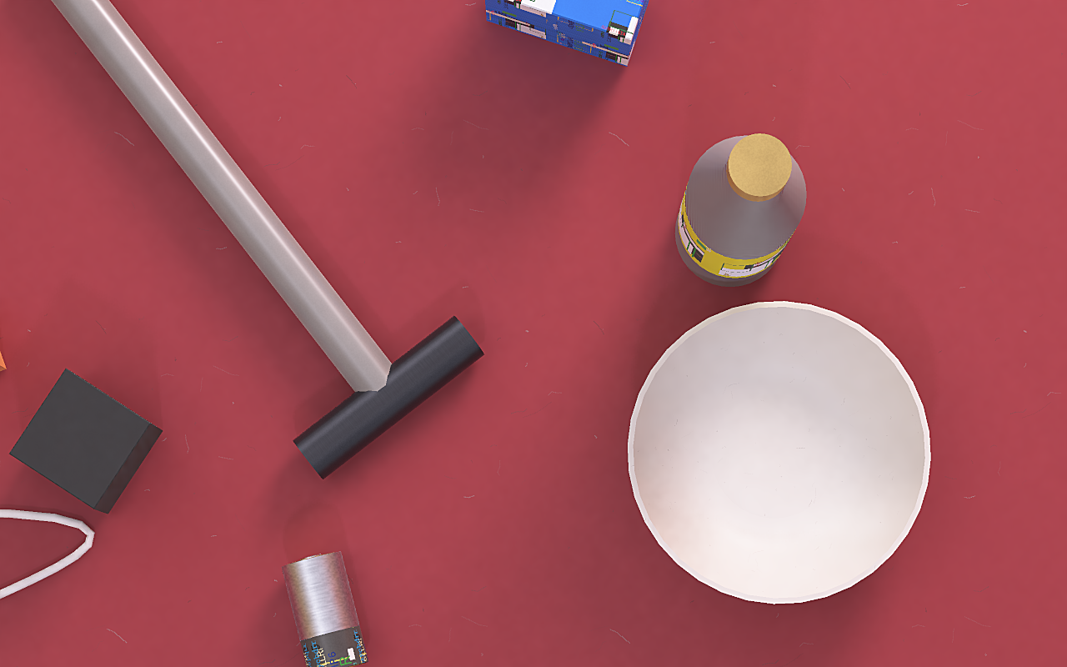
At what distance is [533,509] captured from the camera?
1.666 metres

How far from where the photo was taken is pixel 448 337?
5.416 feet

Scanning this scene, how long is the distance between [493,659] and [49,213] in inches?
13.51

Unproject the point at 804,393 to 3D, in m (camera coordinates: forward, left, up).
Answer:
(1.669, -0.147, -0.032)

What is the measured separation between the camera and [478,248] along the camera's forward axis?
1.682 m

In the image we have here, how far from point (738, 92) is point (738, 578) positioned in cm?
26.8

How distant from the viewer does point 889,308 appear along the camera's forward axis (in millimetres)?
1678

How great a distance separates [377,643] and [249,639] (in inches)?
2.71

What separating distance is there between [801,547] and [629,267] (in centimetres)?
17.9

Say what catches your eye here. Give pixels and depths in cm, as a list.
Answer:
- battery [324,611]: 162.8 cm
- hammer [278,255]: 165.6 cm

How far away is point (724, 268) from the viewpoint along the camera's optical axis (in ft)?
5.277

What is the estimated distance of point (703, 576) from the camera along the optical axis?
1622 millimetres

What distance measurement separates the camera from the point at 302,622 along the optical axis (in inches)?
64.28

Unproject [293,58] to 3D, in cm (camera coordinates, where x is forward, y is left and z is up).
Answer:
(169.3, 13.2, 15.1)

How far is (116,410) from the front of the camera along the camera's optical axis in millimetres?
1618
